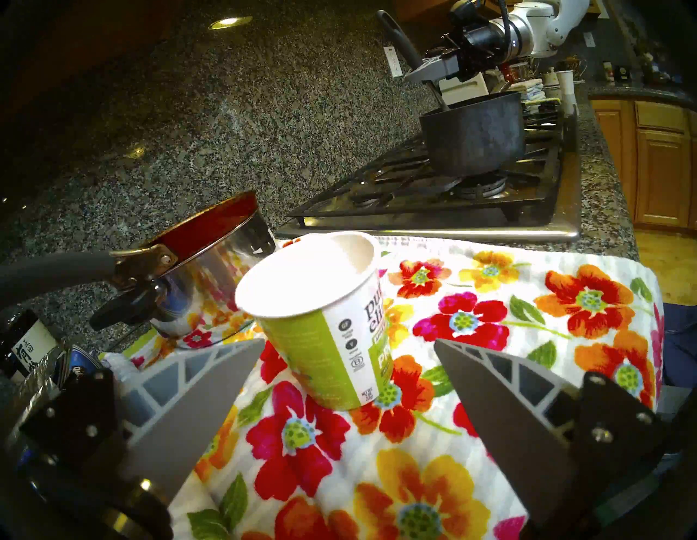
Query: The surface at (x=362, y=224) to the surface at (x=569, y=228), how far?
A) 0.267 meters
B) 0.188 meters
Result: A
Query: How far are the surface at (x=416, y=106) and the surface at (x=389, y=432) from each other?
A) 2.009 meters
B) 1.166 meters
Result: B
Query: I'd like to know the distance between the surface at (x=395, y=503) and the surface at (x=250, y=19).
A) 0.522 meters
B) 2.123 meters
C) 0.833 meters
D) 1.330 meters
Result: C
